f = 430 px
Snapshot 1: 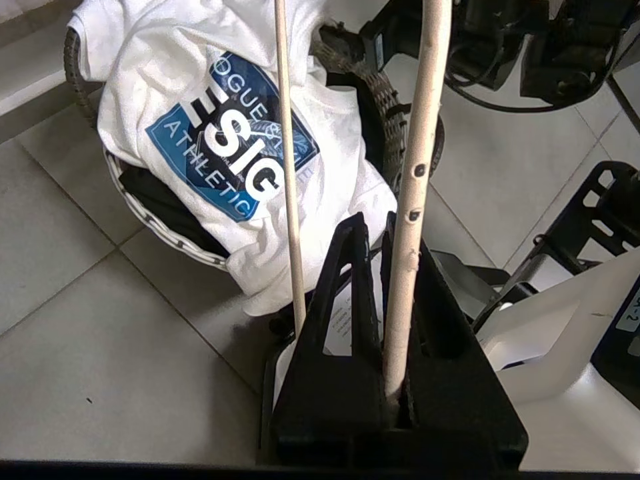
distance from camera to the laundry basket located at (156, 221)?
about 477 millimetres
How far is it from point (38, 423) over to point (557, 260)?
about 843 millimetres
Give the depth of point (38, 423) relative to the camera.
about 681 millimetres
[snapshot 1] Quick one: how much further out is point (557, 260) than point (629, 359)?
about 422 millimetres
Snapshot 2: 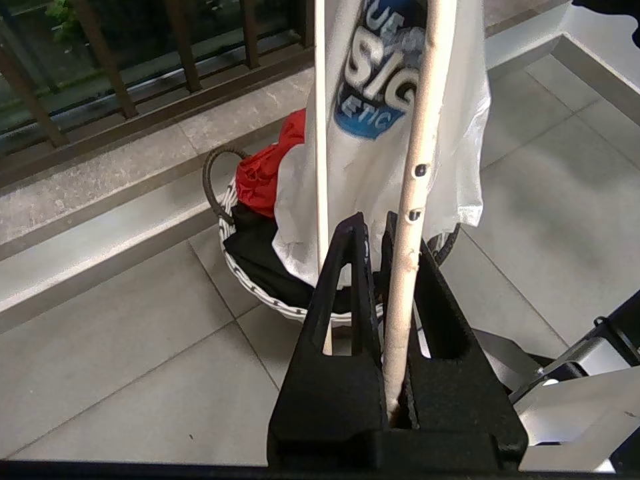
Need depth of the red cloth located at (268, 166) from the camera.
about 742 millimetres
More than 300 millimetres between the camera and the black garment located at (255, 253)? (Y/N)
Y
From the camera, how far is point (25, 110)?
about 724 millimetres
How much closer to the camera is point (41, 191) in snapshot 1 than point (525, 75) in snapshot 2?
629 millimetres
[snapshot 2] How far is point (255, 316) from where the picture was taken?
about 988 millimetres
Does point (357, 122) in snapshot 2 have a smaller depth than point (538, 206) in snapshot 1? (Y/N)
Y
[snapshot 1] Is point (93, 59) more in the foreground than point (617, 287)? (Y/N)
N
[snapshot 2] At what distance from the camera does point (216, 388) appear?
about 918 millimetres
